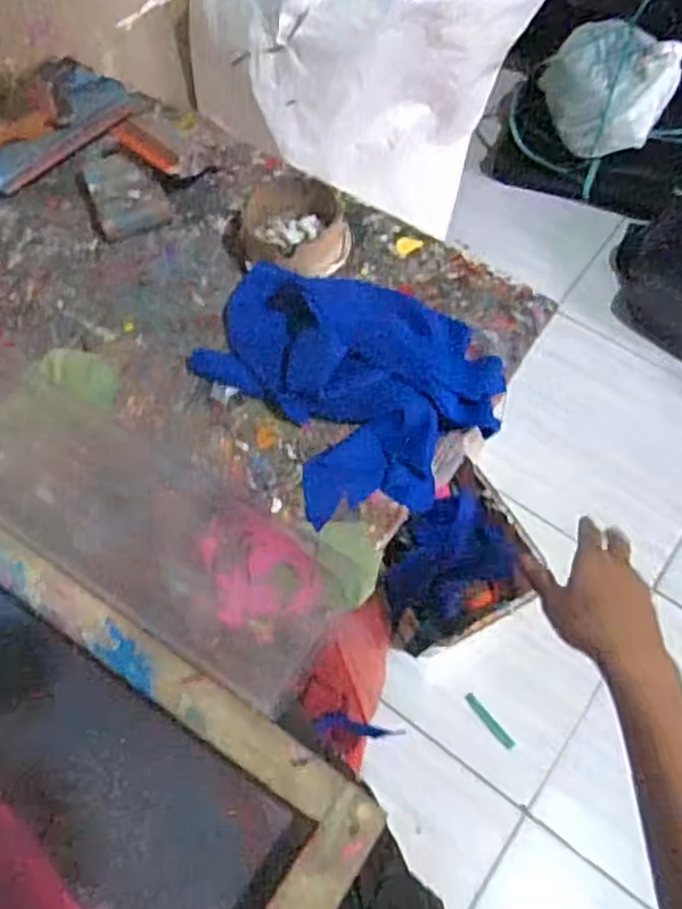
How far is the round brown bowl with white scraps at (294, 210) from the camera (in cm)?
61.6
